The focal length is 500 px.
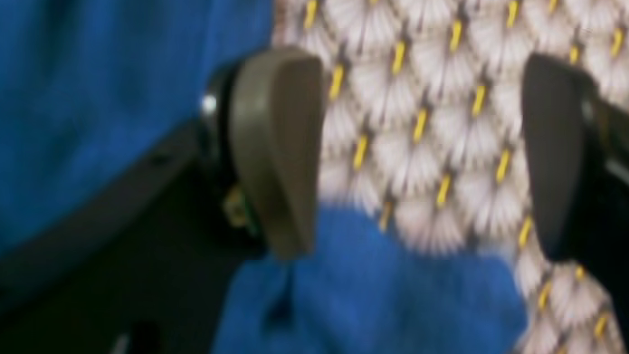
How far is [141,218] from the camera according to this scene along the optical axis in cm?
7.5

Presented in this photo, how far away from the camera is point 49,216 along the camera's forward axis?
0.602 feet

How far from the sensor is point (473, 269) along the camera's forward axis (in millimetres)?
195

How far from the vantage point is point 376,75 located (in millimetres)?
192

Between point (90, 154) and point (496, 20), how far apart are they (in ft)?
0.525

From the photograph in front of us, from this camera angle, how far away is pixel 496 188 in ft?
0.653

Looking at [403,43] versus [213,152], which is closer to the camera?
[213,152]

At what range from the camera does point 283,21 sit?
0.188 m

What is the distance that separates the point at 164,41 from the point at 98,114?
3.3 cm

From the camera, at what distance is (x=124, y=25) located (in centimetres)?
18.4

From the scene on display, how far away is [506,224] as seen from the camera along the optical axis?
20.0 centimetres

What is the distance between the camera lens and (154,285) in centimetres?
7.9

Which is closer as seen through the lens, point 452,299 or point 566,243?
point 566,243

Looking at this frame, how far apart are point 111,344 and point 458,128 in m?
0.156

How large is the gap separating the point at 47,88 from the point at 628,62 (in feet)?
0.764

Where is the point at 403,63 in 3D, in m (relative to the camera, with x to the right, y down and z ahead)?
(0.035, -0.045, 0.193)

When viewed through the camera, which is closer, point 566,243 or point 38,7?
point 566,243

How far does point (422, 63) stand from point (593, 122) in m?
0.124

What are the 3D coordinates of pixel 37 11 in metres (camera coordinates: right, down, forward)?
(-0.090, -0.056, 0.182)

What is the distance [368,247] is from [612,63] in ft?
0.454

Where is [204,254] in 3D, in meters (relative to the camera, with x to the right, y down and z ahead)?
(-0.017, 0.013, 0.090)
